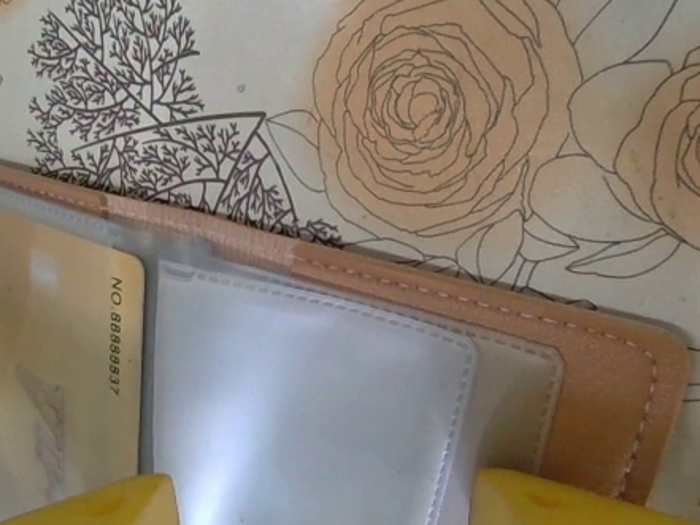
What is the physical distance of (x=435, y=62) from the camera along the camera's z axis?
0.091 metres

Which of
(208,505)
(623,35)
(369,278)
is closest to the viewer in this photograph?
(623,35)

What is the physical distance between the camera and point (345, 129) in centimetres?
9.9

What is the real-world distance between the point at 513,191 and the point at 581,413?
0.033 meters

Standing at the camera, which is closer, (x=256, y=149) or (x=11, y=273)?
(x=256, y=149)

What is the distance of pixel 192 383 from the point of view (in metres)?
0.117

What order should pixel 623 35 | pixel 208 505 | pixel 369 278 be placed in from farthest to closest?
pixel 208 505 → pixel 369 278 → pixel 623 35

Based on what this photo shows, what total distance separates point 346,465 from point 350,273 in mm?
33

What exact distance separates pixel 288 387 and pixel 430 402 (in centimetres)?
2.6

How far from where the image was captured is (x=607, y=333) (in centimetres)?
8.6

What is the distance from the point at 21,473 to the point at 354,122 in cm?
12.4

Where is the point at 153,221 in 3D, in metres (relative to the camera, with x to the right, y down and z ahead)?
(-0.038, -0.008, 0.118)

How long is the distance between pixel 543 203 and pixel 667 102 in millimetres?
19

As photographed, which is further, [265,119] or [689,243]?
[265,119]

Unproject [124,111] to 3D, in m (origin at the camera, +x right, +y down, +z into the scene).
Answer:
(-0.044, -0.030, 0.120)

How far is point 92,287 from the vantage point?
0.123 metres

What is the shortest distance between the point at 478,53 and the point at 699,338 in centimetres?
4.8

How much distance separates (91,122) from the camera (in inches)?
4.90

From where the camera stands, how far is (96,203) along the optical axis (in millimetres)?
123

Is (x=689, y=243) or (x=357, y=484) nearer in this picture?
(x=689, y=243)

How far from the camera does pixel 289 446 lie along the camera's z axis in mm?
110

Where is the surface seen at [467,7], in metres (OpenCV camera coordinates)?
(0.016, -0.036, 0.088)

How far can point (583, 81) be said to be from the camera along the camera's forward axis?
0.083 meters
